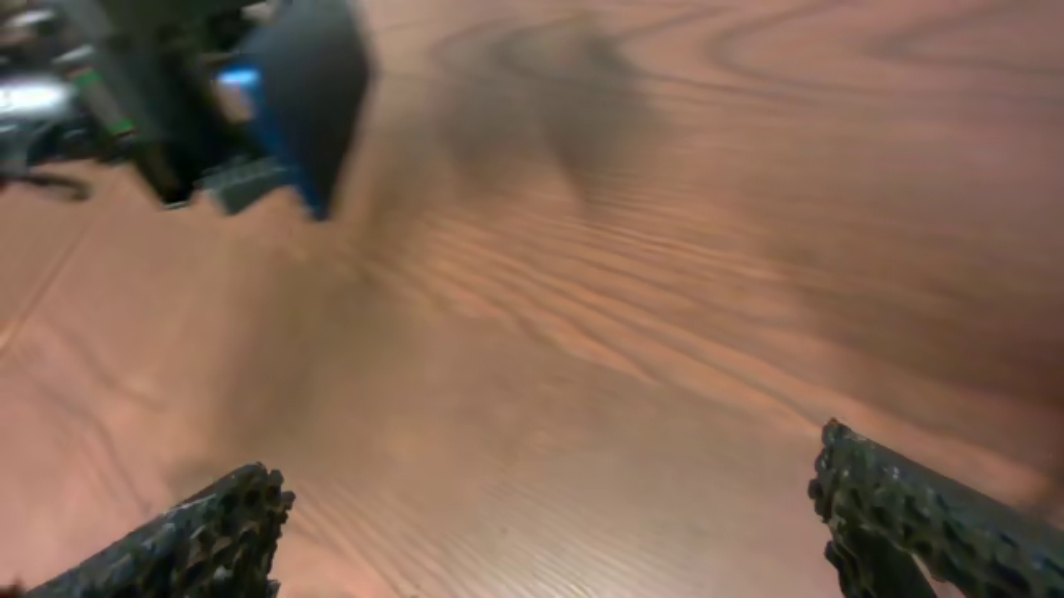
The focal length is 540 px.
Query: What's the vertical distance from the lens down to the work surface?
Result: About 30.2 cm.
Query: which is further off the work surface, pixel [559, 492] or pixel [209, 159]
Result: Pixel [209, 159].
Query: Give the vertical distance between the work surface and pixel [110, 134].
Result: About 22.0 cm.
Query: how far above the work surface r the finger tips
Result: About 21.2 cm.
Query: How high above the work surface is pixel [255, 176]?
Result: About 16.7 cm.
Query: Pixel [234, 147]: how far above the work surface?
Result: About 16.9 cm.
